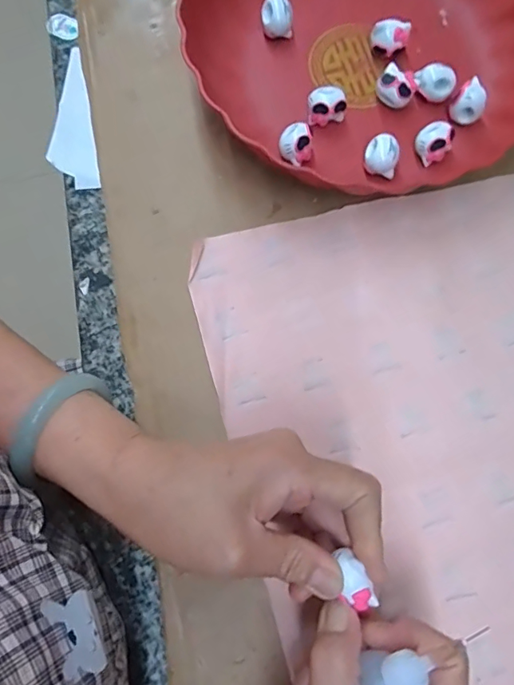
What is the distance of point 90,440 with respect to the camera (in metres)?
0.226

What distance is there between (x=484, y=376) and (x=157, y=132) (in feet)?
0.907

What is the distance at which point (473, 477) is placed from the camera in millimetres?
284

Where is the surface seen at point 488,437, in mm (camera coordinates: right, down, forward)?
(142, 59, 288)

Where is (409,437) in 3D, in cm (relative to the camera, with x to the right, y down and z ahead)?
(9.3, 5.9, 28.8)

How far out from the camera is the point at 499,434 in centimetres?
28.8

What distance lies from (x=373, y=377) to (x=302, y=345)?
49mm

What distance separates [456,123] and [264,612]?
34.1 cm

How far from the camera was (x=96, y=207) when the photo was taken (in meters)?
0.328

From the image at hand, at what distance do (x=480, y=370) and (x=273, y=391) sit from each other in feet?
0.435

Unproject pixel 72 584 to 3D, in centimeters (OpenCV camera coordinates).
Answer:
(-8.0, 10.5, 20.4)

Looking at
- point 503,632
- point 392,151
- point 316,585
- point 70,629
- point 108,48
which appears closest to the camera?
point 70,629

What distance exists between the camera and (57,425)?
23.1cm

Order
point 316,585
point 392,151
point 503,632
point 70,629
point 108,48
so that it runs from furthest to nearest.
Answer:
point 108,48 → point 392,151 → point 503,632 → point 316,585 → point 70,629

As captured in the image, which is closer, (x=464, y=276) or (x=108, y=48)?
(x=464, y=276)

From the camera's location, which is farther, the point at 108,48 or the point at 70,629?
the point at 108,48

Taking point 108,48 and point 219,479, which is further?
point 108,48

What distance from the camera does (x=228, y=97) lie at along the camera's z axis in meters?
0.335

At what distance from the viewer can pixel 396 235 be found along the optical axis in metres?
0.313

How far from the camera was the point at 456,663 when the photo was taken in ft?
0.681

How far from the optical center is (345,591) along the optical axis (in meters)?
0.219

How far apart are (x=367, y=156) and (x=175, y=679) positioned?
0.338m

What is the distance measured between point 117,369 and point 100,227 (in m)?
0.101
